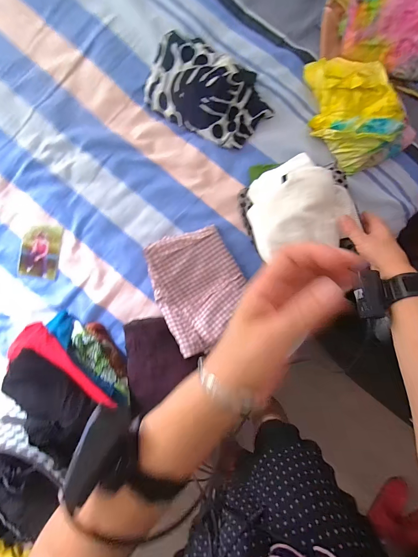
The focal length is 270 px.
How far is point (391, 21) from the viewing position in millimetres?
518

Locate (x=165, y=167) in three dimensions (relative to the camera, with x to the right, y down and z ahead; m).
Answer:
(-0.096, -0.248, 0.611)

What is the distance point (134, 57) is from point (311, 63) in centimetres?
38.6

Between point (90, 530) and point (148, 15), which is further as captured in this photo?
point (148, 15)

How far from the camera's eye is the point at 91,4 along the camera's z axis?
0.61m

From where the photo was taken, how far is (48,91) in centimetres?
62.3

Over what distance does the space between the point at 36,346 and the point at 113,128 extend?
1.598 ft

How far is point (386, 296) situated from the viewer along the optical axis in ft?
1.27

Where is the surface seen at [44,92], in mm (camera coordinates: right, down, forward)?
(-376, -426, 625)

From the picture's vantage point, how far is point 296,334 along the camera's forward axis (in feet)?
0.60

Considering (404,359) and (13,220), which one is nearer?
(404,359)

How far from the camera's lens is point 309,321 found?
180mm

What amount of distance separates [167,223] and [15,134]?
417 mm

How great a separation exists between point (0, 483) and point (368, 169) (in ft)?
3.08

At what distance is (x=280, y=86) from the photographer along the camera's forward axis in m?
0.59

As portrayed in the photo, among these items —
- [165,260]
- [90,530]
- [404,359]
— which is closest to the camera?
[90,530]

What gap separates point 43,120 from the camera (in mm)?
628

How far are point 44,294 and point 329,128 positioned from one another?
27.97 inches

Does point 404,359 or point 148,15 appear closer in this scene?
point 404,359

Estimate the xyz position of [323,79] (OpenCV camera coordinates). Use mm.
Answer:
(227, -396, 542)

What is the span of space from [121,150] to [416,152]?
2.101 ft

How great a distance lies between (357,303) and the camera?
0.40 metres

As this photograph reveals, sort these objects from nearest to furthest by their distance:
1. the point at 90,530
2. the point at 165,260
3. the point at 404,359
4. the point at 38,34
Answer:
1. the point at 90,530
2. the point at 404,359
3. the point at 165,260
4. the point at 38,34
